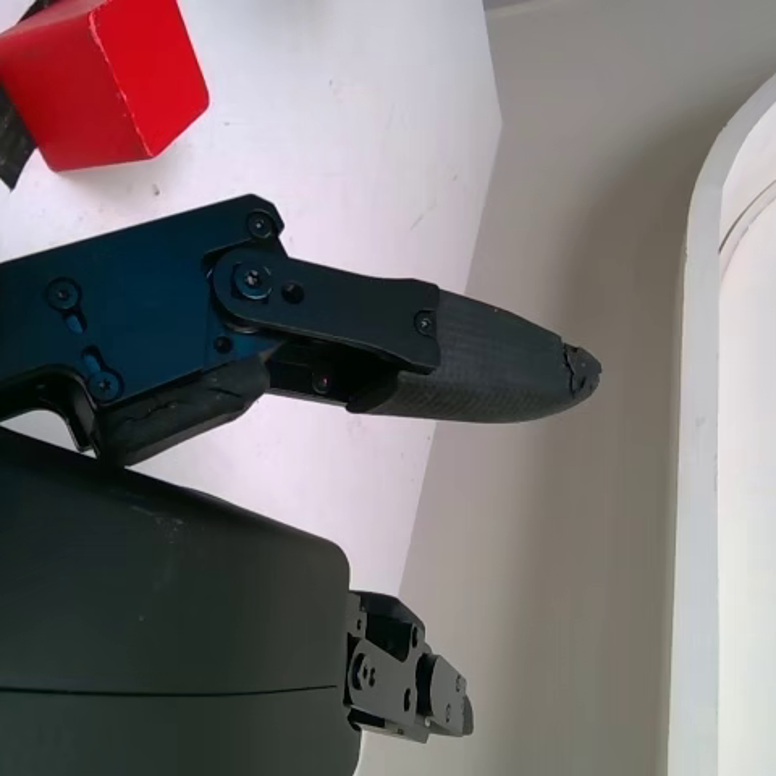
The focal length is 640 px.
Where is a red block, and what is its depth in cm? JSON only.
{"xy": [104, 81], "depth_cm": 20.4}
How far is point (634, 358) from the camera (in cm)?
96.0
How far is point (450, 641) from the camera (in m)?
0.901
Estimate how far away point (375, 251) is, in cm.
54.5
